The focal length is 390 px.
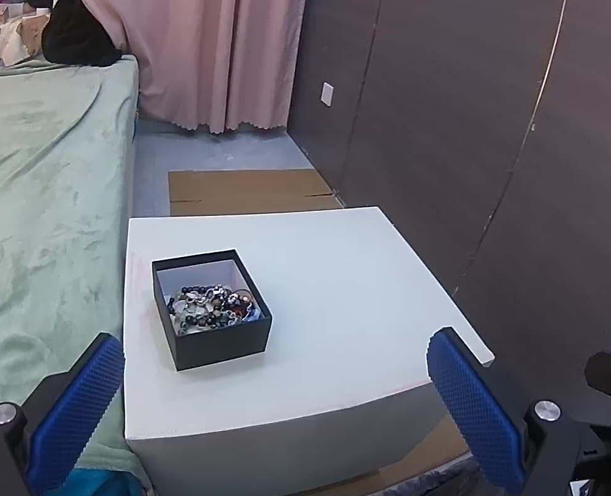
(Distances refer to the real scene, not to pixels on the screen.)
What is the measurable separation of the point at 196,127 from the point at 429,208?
1310mm

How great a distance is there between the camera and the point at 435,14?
3.007 feet

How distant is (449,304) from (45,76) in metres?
1.561

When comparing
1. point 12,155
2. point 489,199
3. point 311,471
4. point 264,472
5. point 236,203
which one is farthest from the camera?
point 236,203

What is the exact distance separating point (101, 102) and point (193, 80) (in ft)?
2.663

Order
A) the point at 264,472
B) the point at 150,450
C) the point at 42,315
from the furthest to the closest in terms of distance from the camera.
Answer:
the point at 264,472 > the point at 42,315 > the point at 150,450

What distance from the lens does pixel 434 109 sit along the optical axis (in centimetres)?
100.9

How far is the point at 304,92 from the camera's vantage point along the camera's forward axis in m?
1.849

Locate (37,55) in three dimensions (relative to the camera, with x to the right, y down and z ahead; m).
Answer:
(-1.253, -0.894, 1.311)

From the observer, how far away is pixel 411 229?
117.8 centimetres

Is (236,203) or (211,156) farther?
(211,156)

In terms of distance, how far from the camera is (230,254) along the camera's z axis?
0.466 metres

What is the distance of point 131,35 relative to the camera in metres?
1.403

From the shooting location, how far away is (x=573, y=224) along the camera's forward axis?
648 millimetres

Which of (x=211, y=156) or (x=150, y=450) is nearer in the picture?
(x=150, y=450)

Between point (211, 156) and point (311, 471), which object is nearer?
point (311, 471)

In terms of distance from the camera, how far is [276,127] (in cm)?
212.9

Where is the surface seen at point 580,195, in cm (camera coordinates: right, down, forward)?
(55.8, -9.3, 62.3)

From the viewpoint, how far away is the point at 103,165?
696mm

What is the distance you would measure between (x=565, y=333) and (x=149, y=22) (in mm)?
1933

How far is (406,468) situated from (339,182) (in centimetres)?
116.7

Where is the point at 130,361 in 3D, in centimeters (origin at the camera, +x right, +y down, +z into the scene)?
(-18.7, 12.6, 37.2)

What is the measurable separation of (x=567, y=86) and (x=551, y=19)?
0.157 metres
